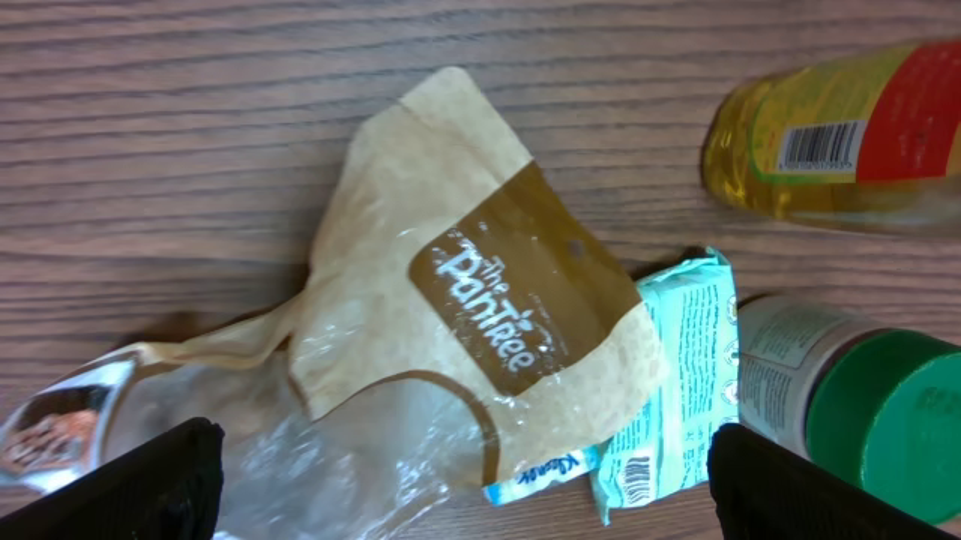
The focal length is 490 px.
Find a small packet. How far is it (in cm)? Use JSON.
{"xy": [652, 465], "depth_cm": 21.9}
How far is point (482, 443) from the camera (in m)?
0.182
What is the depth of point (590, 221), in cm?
21.4
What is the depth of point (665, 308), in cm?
19.6
